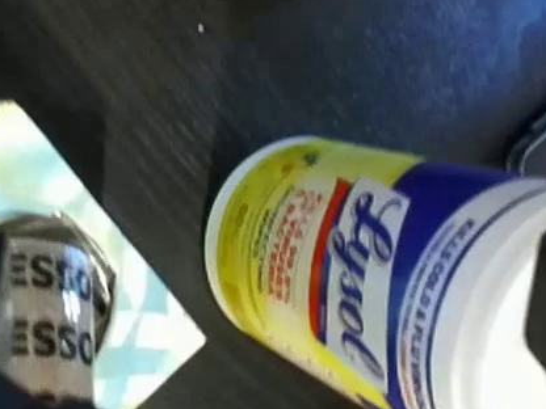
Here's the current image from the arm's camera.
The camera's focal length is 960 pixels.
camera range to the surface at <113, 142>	46 centimetres
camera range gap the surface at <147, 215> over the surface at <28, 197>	16 centimetres
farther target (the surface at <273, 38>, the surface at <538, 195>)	The surface at <273, 38>
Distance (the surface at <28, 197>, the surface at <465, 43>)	31 centimetres
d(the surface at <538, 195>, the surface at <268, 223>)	14 centimetres
